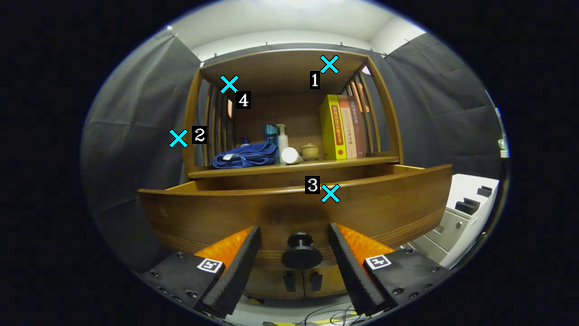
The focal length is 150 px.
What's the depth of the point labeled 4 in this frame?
The point labeled 4 lies at roughly 46.7 cm from the camera.
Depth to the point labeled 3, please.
In this image, the depth of the point labeled 3 is roughly 15.4 cm.
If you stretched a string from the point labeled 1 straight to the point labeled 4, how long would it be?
Going straight from the point labeled 1 to the point labeled 4 covers 39.6 cm.
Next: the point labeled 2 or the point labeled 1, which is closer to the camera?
In this photo, of the point labeled 2 and the point labeled 1, the one closer to the camera is the point labeled 1.
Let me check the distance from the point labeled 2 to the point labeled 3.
The distance of the point labeled 2 from the point labeled 3 is about 103.8 cm.
